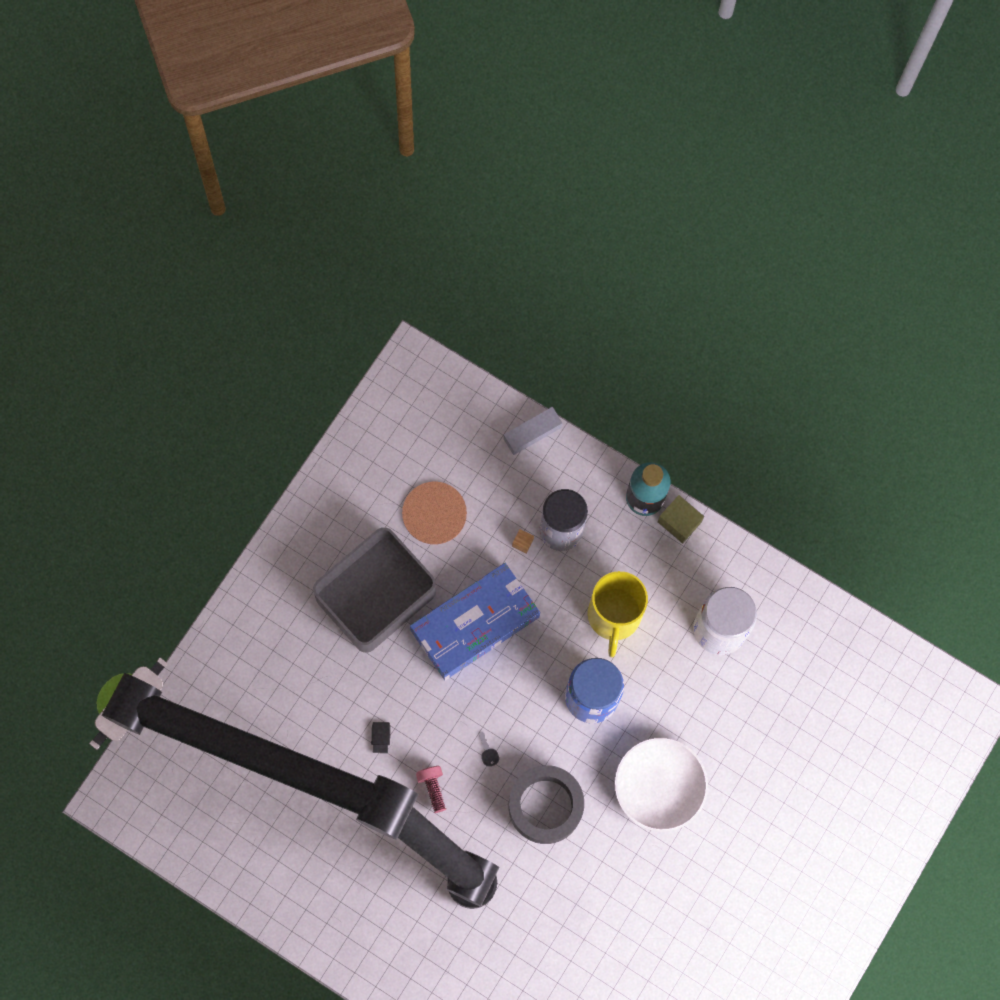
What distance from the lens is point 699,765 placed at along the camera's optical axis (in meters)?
2.962

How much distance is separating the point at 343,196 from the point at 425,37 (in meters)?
0.371

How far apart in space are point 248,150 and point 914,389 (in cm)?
134.9

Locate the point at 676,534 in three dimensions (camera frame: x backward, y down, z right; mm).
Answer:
(-3067, 52, 266)

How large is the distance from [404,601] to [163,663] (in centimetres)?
44.8

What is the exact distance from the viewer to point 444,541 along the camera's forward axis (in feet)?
10.080

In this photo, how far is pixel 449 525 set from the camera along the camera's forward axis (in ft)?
10.102

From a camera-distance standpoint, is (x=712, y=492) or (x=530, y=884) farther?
(x=712, y=492)

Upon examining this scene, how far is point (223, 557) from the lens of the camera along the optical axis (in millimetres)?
3706

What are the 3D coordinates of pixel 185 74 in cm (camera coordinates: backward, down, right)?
(-345.2, -72.2, -53.4)

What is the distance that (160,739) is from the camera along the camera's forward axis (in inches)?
117.69

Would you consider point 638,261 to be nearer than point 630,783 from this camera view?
No

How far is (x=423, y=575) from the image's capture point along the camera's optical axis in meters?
3.048

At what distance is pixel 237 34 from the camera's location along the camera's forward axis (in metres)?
3.474

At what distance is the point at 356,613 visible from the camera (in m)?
3.042

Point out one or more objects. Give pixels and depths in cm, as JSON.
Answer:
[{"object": "can", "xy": [563, 519], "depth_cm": 296.3}, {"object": "box", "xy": [475, 621], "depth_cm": 300.5}]

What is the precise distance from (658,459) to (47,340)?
45.80 inches

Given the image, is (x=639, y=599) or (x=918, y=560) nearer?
(x=639, y=599)
